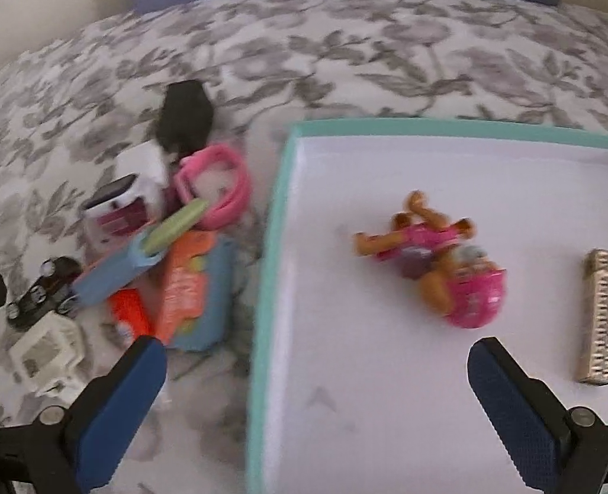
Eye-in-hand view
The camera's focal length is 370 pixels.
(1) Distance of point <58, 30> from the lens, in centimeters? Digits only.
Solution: 48.2
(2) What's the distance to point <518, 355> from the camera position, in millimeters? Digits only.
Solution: 169
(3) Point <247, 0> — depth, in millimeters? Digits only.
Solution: 376
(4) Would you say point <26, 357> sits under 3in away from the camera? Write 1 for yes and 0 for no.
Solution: 0
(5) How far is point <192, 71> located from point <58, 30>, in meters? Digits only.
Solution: 0.462
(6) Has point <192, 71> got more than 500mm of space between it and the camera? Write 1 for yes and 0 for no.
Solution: 0
